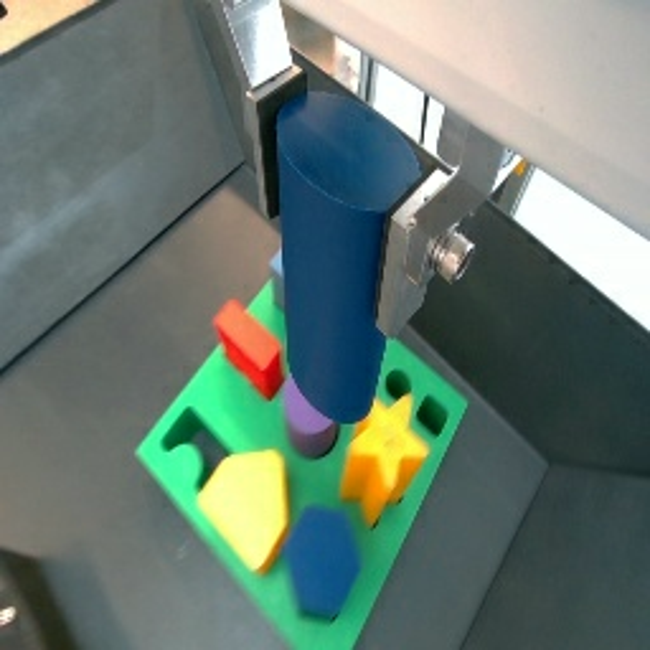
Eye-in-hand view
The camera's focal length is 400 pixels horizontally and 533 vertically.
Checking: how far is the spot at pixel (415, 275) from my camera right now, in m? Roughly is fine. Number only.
0.12
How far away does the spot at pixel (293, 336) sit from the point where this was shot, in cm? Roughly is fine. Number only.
18
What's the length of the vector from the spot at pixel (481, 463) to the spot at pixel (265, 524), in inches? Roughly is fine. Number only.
10
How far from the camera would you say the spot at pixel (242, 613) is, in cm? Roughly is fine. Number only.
36
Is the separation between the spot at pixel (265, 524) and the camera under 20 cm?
no
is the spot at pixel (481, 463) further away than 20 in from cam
no
